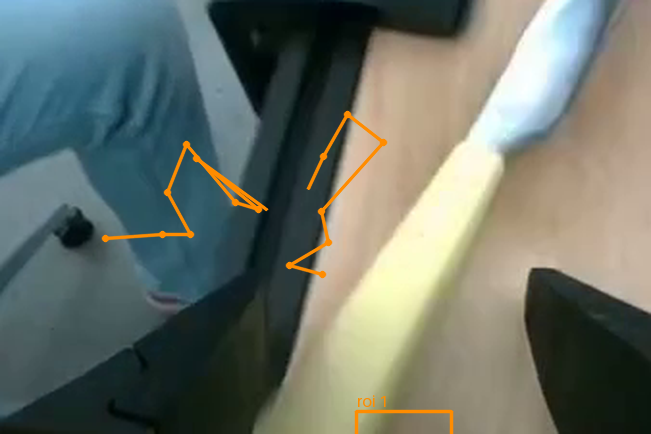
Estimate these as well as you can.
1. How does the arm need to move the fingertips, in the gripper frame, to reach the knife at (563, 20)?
That's 0.033 m right, 0.044 m up and 0.026 m forward.
